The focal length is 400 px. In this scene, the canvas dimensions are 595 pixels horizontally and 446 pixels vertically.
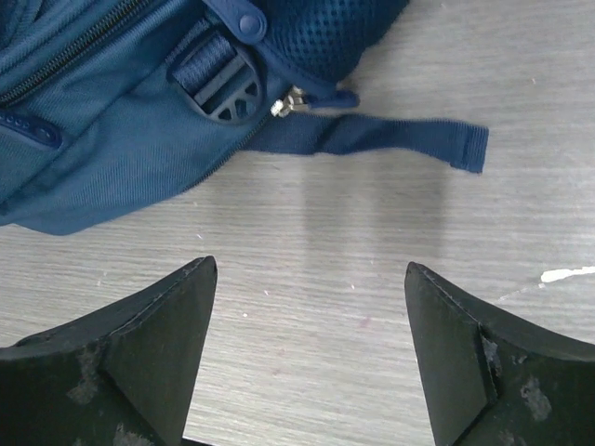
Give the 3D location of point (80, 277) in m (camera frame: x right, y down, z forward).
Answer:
(-0.165, 0.042, 0.313)

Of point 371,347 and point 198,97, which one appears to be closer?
point 198,97

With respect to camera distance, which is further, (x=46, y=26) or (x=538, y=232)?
(x=538, y=232)

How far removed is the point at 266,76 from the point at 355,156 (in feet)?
0.236

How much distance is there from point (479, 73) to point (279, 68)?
0.101 metres

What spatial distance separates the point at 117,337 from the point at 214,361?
217mm

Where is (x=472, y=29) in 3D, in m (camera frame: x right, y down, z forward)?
(0.085, -0.093, 0.189)

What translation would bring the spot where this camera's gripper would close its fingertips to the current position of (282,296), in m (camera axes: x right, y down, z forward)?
(-0.013, 0.029, 0.104)

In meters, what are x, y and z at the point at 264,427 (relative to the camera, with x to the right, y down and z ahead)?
(-0.023, 0.142, 0.278)

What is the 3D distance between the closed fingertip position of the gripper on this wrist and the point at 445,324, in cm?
5.9

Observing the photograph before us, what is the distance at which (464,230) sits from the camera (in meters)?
0.207

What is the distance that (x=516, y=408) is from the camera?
0.067 meters

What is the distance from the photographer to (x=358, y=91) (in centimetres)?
21.3

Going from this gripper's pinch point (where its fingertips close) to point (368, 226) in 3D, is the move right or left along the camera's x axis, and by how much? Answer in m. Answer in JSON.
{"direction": "right", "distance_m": 0.036}

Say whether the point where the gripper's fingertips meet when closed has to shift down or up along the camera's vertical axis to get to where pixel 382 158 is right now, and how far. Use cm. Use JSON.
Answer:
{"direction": "up", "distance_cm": 5.2}

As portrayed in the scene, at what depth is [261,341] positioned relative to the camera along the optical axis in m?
0.265

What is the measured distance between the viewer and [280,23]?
0.505 ft

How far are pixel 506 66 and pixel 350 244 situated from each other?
12.0 centimetres

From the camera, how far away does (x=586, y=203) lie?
0.185 m

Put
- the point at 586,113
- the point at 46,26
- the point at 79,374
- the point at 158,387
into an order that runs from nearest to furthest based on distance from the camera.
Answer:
the point at 79,374
the point at 158,387
the point at 46,26
the point at 586,113

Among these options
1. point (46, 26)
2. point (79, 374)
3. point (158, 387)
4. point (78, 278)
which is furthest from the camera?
point (78, 278)

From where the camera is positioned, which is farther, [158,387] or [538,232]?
[538,232]

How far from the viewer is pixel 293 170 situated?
23.5cm

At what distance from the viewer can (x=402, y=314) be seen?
228mm

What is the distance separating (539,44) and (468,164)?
6.3 cm

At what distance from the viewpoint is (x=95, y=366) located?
0.237ft

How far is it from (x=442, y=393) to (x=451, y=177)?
0.419 feet
